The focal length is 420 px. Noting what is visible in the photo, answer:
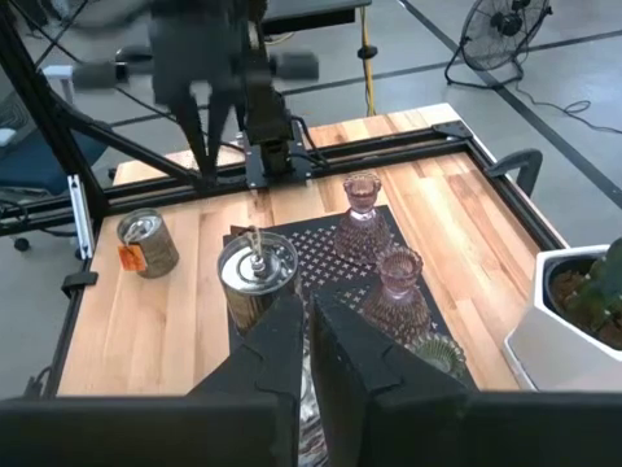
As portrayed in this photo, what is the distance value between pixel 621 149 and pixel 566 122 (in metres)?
0.301

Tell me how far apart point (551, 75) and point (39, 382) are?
10.170ft

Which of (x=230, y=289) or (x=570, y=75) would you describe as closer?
(x=230, y=289)

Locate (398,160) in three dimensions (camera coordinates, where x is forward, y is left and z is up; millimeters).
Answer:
(842, -167, 143)

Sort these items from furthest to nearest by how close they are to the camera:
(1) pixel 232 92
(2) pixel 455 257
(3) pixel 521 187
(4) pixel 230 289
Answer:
(3) pixel 521 187
(2) pixel 455 257
(4) pixel 230 289
(1) pixel 232 92

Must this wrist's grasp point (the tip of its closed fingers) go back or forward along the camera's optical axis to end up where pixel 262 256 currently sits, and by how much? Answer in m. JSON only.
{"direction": "forward", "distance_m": 0.286}

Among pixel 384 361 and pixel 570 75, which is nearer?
pixel 384 361

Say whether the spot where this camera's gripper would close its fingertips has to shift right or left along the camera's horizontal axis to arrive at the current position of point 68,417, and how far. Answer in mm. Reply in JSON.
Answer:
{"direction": "left", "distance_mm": 19}

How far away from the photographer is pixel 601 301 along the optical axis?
41.9cm

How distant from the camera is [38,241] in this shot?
2041 millimetres

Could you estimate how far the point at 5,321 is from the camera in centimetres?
168.8

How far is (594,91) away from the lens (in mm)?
2563

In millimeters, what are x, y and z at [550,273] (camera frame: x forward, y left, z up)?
(469, -249, -42)

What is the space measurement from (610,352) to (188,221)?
0.636 m

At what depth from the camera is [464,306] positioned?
603 millimetres

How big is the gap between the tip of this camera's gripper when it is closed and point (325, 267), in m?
0.385

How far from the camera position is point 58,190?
1.695 m

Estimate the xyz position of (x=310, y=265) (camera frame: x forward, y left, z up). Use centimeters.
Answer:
(49.9, 0.2, -3.7)

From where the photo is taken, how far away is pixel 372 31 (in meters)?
3.511

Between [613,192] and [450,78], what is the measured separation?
124.2 cm

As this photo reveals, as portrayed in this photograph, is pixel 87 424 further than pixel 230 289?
No

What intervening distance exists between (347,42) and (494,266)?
10.254 feet

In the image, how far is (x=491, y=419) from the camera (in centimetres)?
3.9

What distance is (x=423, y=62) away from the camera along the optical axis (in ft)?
9.934

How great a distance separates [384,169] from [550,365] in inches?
18.38

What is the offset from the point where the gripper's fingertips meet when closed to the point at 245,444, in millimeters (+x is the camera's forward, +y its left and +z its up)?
(-75, 4, 1)

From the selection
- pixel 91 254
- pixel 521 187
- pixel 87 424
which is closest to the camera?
pixel 87 424
